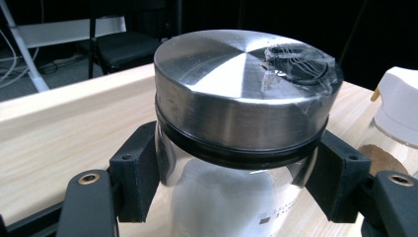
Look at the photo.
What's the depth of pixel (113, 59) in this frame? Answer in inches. Somewhere near 39.0 inches.
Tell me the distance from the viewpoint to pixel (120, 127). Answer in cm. 31.3 centimetres, roughly.
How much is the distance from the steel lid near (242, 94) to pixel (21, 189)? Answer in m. I'd say 0.287 metres.
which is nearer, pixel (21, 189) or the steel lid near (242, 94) The steel lid near (242, 94) sits closer.
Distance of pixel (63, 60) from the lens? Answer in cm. Estimated at 193.1 centimetres.
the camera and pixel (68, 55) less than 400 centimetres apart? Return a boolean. true
